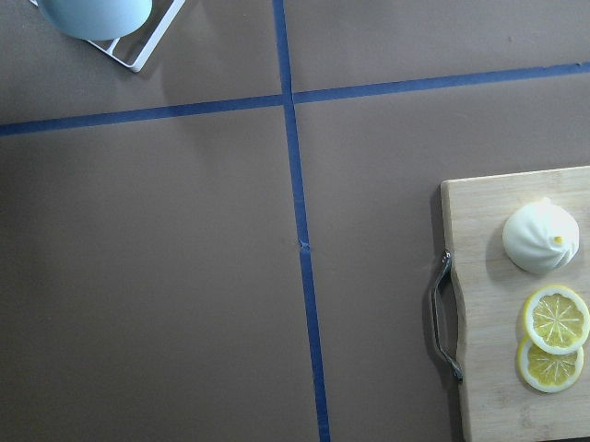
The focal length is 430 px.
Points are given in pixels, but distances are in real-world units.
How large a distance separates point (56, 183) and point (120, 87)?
105 mm

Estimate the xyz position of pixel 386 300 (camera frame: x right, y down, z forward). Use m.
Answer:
(0.083, 0.070, 0.390)

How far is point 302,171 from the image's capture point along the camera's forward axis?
38.8 cm

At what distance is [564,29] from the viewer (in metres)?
0.39

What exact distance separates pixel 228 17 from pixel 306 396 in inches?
13.79

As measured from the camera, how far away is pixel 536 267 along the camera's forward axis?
1.159 ft

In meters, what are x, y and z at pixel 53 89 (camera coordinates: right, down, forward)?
(-0.219, -0.121, 0.386)

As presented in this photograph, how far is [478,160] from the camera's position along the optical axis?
0.39 m

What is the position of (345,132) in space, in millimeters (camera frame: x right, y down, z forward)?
(45, -83, 387)

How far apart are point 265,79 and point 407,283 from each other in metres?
0.23

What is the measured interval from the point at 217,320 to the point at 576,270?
32.3cm

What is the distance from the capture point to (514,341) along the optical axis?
14.81 inches

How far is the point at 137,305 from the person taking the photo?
389mm

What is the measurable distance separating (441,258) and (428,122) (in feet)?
0.40

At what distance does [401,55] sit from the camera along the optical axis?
1.267 ft

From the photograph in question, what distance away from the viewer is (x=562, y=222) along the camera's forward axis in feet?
1.14

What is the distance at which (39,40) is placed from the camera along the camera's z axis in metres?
0.39

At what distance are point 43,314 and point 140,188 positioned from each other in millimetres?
145
